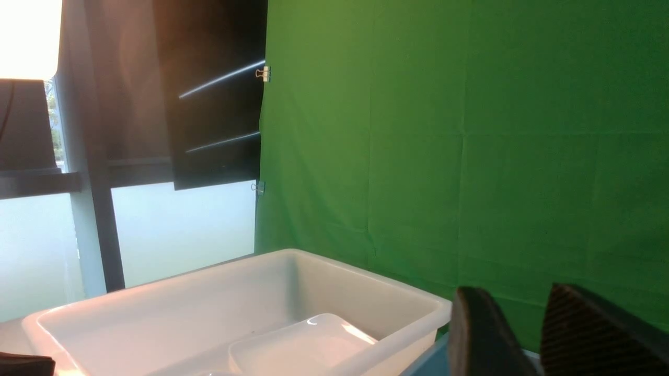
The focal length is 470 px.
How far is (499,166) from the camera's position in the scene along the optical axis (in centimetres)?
72.6

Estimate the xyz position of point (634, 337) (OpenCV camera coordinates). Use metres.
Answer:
(0.051, 0.025, 0.083)

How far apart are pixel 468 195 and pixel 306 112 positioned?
390mm

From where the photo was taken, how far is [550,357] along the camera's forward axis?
10.2 cm

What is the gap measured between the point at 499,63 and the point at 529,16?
7.3cm

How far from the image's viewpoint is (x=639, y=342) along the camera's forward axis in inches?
3.22

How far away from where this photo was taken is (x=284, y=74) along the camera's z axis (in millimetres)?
1007

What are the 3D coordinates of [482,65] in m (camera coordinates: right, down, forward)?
(0.211, -0.200, 0.725)

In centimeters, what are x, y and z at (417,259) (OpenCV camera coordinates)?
(13.0, 11.2, 83.9)

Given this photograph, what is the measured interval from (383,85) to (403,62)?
54mm

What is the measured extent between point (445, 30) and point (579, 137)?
0.877 feet

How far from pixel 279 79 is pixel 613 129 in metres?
0.65

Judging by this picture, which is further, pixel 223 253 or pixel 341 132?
pixel 223 253

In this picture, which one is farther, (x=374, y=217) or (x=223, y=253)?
(x=223, y=253)

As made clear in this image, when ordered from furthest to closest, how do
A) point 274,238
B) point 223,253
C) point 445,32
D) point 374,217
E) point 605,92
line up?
point 223,253
point 274,238
point 374,217
point 445,32
point 605,92

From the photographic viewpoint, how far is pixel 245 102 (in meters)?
1.13

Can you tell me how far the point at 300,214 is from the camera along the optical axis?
1.01 meters

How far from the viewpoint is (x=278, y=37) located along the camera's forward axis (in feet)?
3.31

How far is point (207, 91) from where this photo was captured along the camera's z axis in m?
1.14

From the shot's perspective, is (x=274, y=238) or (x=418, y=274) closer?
(x=418, y=274)

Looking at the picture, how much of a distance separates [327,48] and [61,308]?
2.060ft

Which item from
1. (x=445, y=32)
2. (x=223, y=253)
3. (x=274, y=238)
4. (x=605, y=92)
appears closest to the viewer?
(x=605, y=92)

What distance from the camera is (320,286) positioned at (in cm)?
92.6
